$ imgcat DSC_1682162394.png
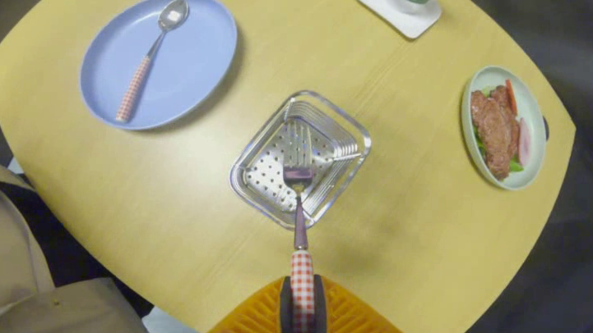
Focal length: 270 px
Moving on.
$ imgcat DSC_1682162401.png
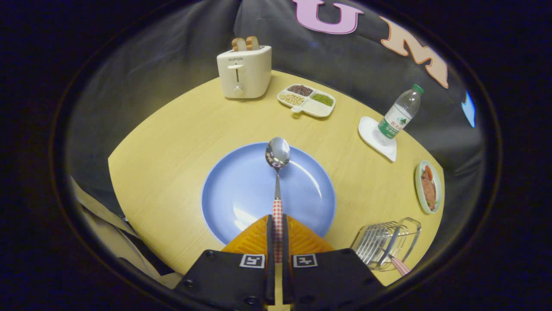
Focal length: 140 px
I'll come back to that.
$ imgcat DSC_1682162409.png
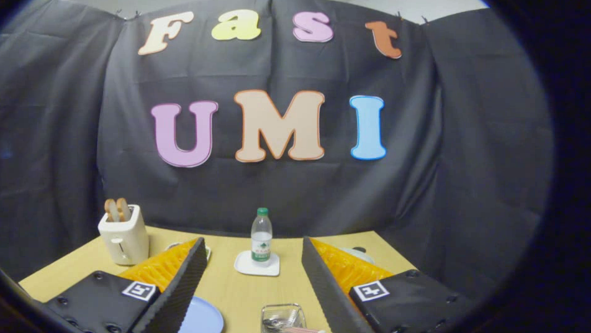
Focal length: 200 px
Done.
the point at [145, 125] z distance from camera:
0.69 m
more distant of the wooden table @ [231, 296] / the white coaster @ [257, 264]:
The white coaster
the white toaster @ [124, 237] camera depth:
0.39 m
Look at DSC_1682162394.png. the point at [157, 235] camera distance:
0.29 m
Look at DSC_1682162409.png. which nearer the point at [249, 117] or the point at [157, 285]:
The point at [157, 285]
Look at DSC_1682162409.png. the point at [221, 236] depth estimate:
0.73 m
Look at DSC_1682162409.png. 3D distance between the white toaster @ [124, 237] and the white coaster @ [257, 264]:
0.41 m
